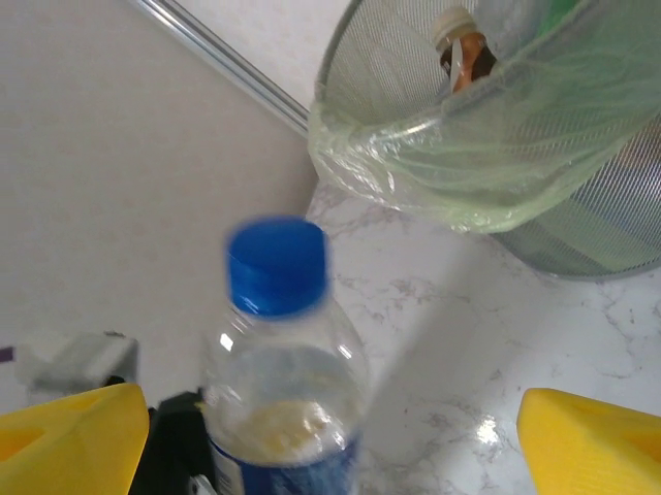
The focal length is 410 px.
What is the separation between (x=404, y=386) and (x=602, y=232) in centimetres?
28.3

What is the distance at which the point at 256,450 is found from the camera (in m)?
0.129

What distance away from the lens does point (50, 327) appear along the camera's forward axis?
0.614 m

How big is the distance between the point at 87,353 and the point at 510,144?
0.738 feet

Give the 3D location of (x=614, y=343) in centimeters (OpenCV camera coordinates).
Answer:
(24.8, 8.1, 35.2)

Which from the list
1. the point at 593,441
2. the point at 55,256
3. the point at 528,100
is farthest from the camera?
the point at 55,256

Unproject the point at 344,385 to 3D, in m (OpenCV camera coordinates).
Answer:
(0.005, 0.043, 0.130)

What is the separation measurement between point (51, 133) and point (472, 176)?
660 millimetres

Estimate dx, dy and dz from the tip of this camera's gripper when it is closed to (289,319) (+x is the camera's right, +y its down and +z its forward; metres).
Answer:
(-0.012, -0.017, 0.023)

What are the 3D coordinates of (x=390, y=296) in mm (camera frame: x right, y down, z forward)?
(85, 64, 570)

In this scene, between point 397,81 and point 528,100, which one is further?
point 397,81

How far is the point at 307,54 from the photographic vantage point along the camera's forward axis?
0.736 meters

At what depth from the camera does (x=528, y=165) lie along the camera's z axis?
9.20 inches

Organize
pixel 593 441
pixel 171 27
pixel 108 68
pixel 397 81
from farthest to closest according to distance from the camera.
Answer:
pixel 171 27 → pixel 108 68 → pixel 397 81 → pixel 593 441

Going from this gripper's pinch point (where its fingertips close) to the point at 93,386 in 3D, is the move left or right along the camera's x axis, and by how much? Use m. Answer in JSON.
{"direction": "left", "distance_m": 0.086}

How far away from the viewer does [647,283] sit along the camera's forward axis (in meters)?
0.355

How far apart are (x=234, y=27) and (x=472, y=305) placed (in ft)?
2.088

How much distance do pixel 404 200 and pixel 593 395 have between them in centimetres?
24.7

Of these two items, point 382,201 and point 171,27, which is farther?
point 171,27

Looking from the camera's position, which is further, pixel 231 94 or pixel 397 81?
pixel 231 94

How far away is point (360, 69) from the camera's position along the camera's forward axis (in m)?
0.368

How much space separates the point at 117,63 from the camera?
69.1 centimetres

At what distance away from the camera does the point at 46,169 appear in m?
0.620

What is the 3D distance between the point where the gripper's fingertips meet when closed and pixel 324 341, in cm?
3.2

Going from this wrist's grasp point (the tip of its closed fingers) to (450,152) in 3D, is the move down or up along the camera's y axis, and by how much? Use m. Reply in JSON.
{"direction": "up", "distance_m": 0.091}

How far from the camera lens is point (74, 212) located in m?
0.642

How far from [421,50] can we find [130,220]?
54.6 cm
